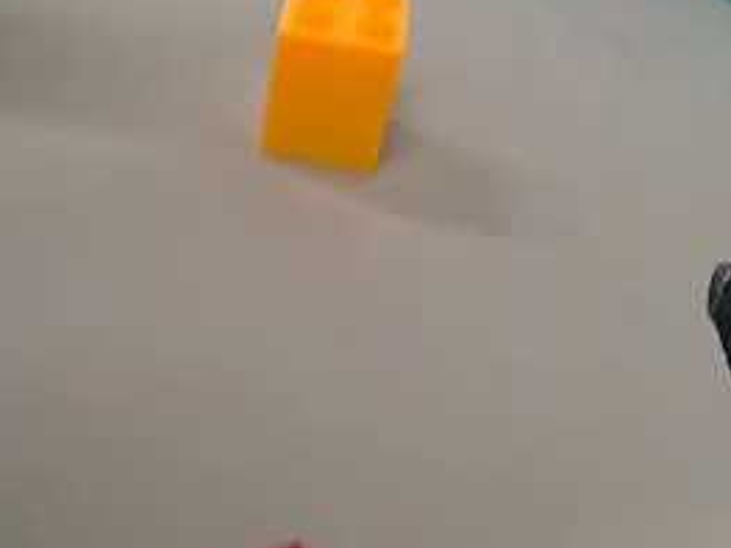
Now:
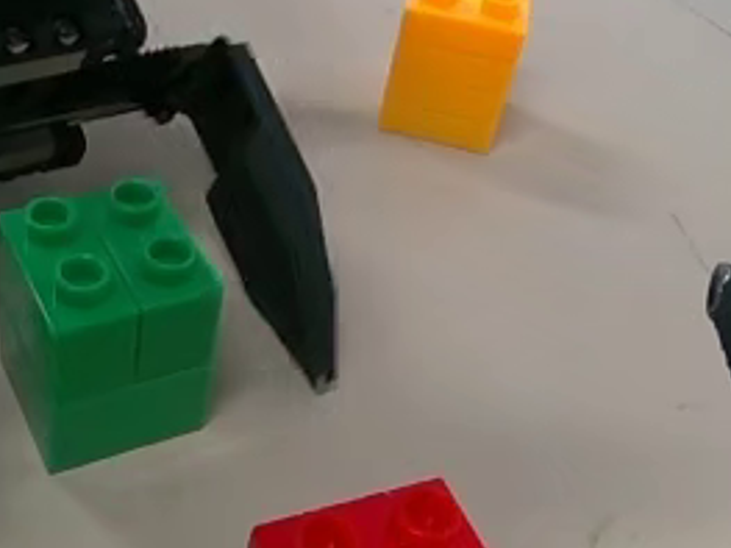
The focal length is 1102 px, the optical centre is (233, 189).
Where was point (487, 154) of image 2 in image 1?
[373, 177]
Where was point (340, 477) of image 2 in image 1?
[212, 535]
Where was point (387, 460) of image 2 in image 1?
[262, 514]
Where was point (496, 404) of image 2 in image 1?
[378, 445]
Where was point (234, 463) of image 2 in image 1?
[99, 527]
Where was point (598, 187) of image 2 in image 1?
[487, 206]
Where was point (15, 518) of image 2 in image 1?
out of view
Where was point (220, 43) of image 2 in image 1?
moved
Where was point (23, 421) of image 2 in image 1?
out of view
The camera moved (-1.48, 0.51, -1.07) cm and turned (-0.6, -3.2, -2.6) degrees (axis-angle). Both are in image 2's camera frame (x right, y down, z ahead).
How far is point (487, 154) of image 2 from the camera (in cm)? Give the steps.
Match in image 1: (373, 177)
Lens distortion: small
With the camera's turn undone = (373, 177) rotated by (0.6, 3.2, 2.6) degrees = (437, 173)
Shift in x = 437 - 487 = -50 px
Pixels from centre = 437 - 233 = 204 px
Depth = (focal length * move right - pixels from centre * move ahead) / shift = (1102 * (-1.48) - 204 * (-1.07)) / (-50) = (-1630.96 - (-218.28)) / (-50) = -1412.68 / (-50) = 28.3 cm
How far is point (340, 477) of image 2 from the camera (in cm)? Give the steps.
Match in image 1: (212, 535)
Lens distortion: small
With the camera's turn undone = (212, 535) rotated by (0.6, 3.2, 2.6) degrees = (258, 522)
Shift in x = 258 - 340 = -82 px
Pixels from centre = 258 - 233 = 25 px
Depth = (focal length * move right - pixels from centre * move ahead) / shift = (1102 * (-1.48) - 25 * (-1.07)) / (-82) = (-1630.96 - (-26.75)) / (-82) = -1604.21 / (-82) = 19.6 cm
